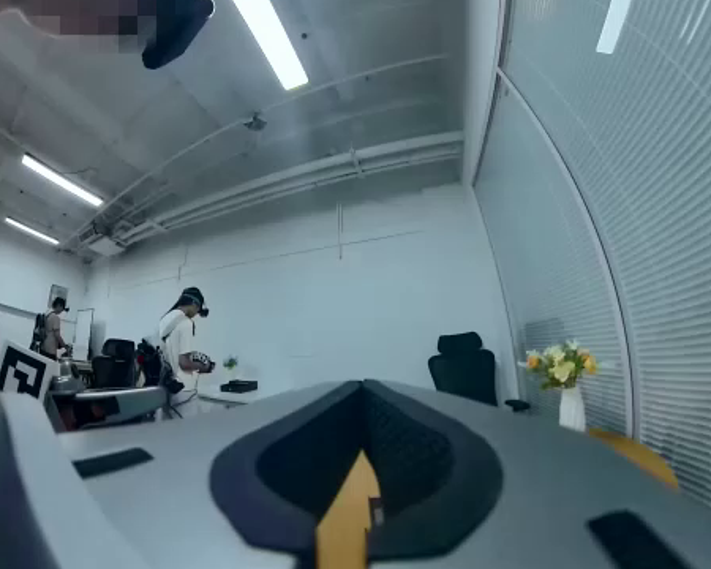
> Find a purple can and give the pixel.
not in this picture
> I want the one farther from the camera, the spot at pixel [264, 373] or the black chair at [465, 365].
the spot at pixel [264, 373]
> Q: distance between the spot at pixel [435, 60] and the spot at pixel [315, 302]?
9.1 ft
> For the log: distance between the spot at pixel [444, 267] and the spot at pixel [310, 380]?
5.4 ft
